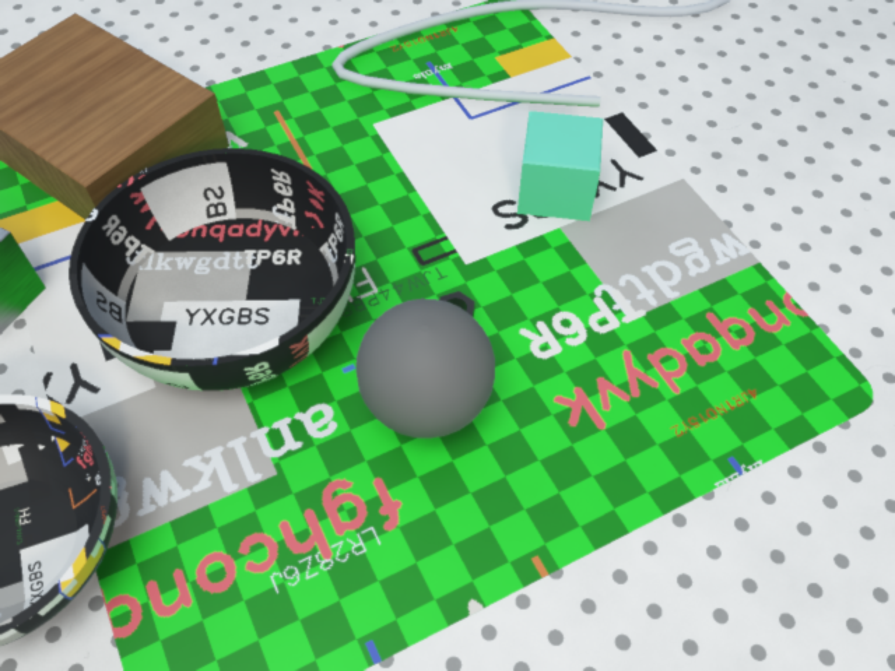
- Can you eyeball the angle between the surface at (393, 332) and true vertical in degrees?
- Roughly 65 deg
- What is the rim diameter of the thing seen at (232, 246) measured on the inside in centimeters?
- Roughly 13.6 centimetres
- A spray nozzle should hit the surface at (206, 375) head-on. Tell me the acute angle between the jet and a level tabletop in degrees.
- Roughly 4 deg
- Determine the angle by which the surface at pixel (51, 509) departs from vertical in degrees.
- Roughly 90 deg
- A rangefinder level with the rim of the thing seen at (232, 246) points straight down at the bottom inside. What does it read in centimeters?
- Roughly 4.1 centimetres
